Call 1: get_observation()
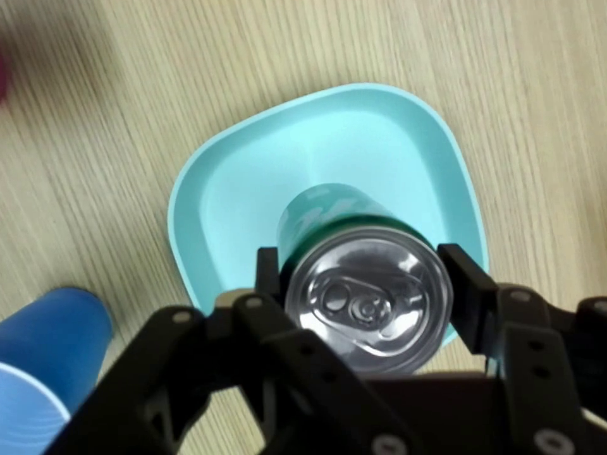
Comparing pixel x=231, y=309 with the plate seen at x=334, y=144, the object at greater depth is the plate seen at x=334, y=144.
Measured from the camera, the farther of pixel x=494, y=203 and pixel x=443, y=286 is pixel x=494, y=203.
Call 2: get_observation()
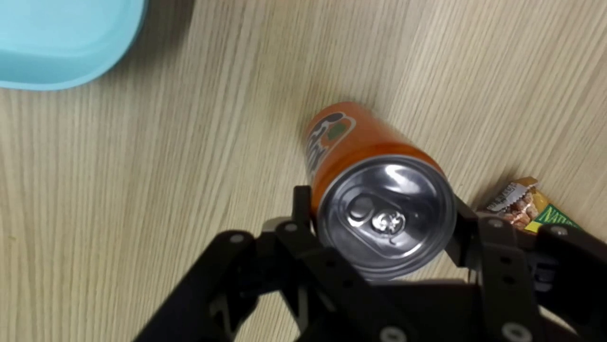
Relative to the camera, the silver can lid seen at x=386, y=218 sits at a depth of 139 mm.
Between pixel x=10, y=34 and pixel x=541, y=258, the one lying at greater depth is pixel x=10, y=34.
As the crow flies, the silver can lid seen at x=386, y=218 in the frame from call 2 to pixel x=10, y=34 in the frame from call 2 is 240 mm.
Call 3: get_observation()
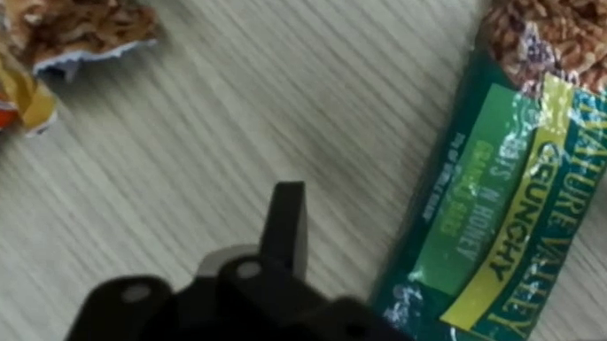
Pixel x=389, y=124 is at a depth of 180 mm.
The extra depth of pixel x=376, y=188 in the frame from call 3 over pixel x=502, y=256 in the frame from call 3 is 26 mm.
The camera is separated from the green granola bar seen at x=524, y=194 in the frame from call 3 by 155 mm.
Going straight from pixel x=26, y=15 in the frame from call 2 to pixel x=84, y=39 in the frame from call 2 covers 32 mm.
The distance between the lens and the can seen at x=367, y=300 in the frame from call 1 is 147 mm.
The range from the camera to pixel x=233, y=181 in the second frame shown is 248 mm.
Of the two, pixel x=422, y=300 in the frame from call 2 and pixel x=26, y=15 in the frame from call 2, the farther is pixel x=26, y=15 in the frame from call 2.
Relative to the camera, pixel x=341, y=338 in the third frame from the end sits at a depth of 148 mm.
